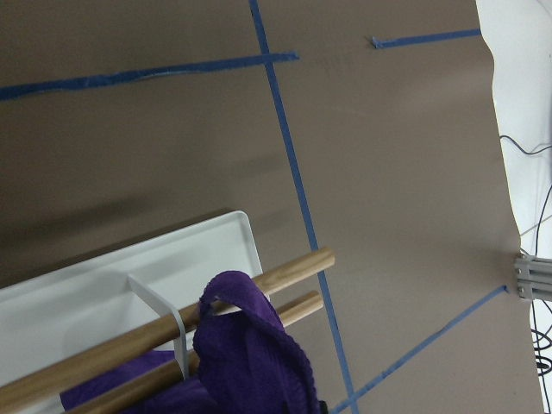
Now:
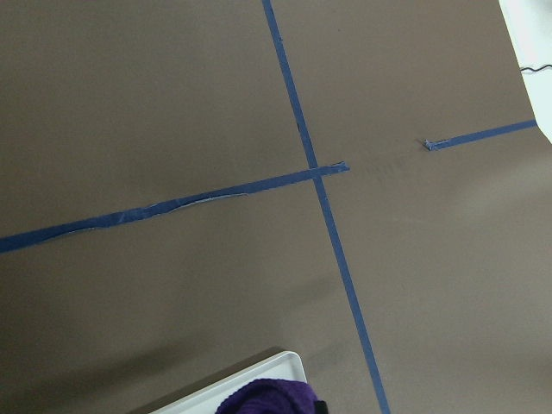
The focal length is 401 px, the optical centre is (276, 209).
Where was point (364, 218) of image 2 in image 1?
[310, 105]
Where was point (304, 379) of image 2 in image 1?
[251, 236]
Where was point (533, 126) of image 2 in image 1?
[477, 35]
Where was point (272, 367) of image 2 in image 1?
[224, 224]
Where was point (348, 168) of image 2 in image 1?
[297, 57]
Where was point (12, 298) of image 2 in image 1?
out of view
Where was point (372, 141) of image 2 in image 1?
[322, 34]
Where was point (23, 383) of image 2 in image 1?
[8, 216]
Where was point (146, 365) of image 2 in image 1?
[114, 211]
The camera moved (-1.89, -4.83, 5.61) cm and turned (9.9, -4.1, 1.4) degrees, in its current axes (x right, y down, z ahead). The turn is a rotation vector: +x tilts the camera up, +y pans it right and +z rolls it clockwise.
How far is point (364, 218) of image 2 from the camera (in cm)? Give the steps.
Match in image 1: (310, 105)
Lens distortion: small
With the camera's turn undone = (310, 105) rotated by (-9.9, 4.1, -1.4) degrees = (336, 175)
Parallax in y = 175 - 218 = -43 px
Pixels from centre = 175 - 209 = -34 px
Depth = (focal length × move down - pixels from centre × move ahead) / parallax = (401 × (-4.83) - (-34) × 5.61) / (-43) = (-1936.83 - (-190.74)) / (-43) = -1746.09 / (-43) = 40.6 cm
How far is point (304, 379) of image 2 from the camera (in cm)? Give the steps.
Match in image 1: (251, 236)
Lens distortion: small
With the camera's turn undone = (251, 236) rotated by (-9.9, 4.1, -1.4) degrees = (281, 307)
Parallax in y = 307 - 379 = -72 px
Pixels from centre = 307 - 209 = 98 px
Depth = (focal length × move down - pixels from centre × move ahead) / parallax = (401 × (-4.83) - 98 × 5.61) / (-72) = (-1936.83 - 549.78) / (-72) = -2486.61 / (-72) = 34.5 cm
